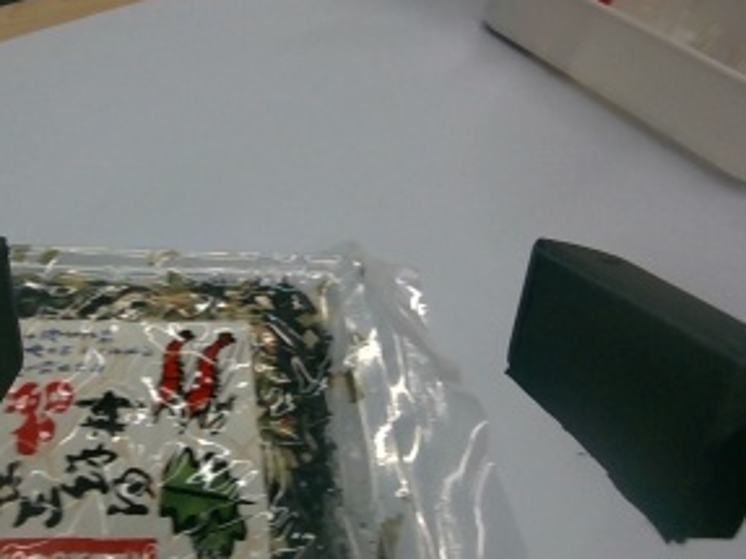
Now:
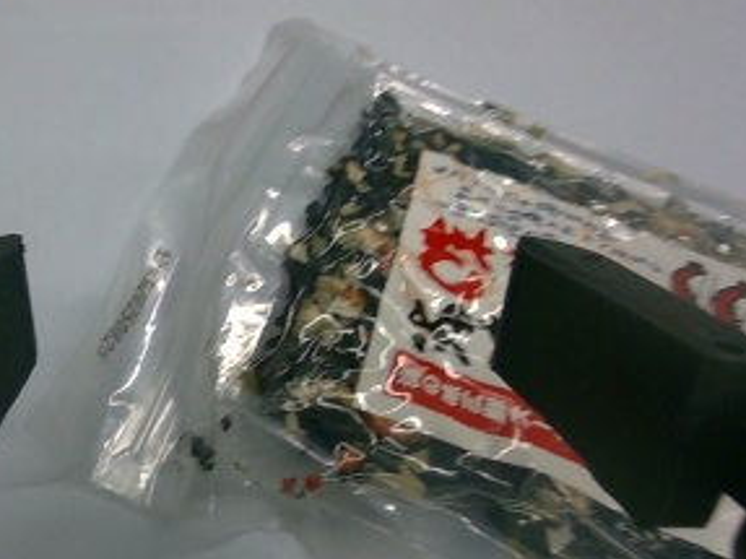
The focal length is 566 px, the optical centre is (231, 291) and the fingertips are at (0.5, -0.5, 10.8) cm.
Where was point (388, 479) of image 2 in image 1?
out of view
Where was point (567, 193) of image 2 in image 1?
[75, 309]
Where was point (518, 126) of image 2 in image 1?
[31, 258]
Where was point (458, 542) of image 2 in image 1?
out of view
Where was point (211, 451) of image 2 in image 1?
out of view
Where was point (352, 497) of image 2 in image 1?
out of view
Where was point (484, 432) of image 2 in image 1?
out of view
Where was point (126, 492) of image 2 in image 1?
out of view
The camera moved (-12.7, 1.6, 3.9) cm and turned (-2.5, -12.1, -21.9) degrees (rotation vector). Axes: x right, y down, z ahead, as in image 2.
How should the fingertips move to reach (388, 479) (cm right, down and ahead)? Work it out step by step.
Same point in image 1: out of view, so can't triangulate
Depth by eye ≈ 13.1 cm
Right of the camera = (x - centre x) * depth / focal length = (388 - 231) * 13.1 / 566 = 3.6 cm
Down from the camera = (y - centre y) * depth / focal length = (479 - 291) * 13.1 / 566 = 4.4 cm
From the fingertips = (right, down, depth) - fingertips = (3.6, 4.4, 13.1) - (0.5, -0.5, 10.8) = (3.1, 4.9, 2.3) cm
Between the fingers? no
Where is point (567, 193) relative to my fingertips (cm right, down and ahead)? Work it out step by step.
Same point in image 1: (75, 309)
Lens distortion: small
With the camera's turn undone = (75, 309) rotated by (2.5, 12.1, 21.9) degrees = (204, 249)
Parallax in x = 204 - 567 = -363 px
Pixels from centre = 204 - 231 = -27 px
Depth = (focal length * move right - pixels from centre * move ahead) / parallax = (566 * (-12.7) - (-27) * 3.9) / (-363) = (-7188.2 - (-105.3)) / (-363) = -7082.9 / (-363) = 19.5 cm
Right of the camera = (x - centre x) * depth / focal length = (567 - 231) * 19.5 / 566 = 11.6 cm
Down from the camera = (y - centre y) * depth / focal length = (193 - 291) * 19.5 / 566 = -3.4 cm
From the fingertips = (right, down, depth) - fingertips = (11.6, -3.4, 19.5) - (0.5, -0.5, 10.8) = (11.1, -2.9, 8.7) cm
Between the fingers? no
